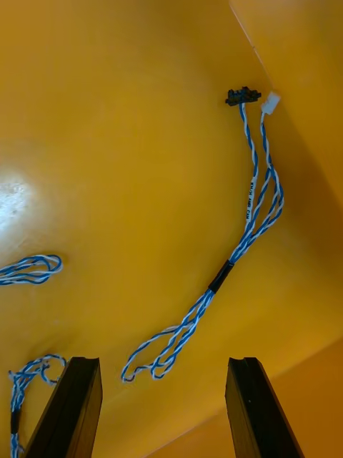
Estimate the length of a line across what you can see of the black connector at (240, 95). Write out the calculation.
Actual size ≈ 1.4 cm
Edge pixels: (227, 98), (259, 92)
Apparent size = sqrt((259 - 227)^2 + (98 - 92)^2) = 33 px
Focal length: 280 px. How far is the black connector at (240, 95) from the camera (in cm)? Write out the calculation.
Depth = focal length * actual size / apparent size = 280 * 1.4 / 33 = 11.9 cm
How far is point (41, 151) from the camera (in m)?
0.13
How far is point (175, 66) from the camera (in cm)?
12.6
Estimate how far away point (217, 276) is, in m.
0.16
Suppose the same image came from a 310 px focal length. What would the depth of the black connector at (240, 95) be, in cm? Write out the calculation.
Depth = focal length * actual size / apparent size = 310 * 1.4 / 33 = 13.2 cm
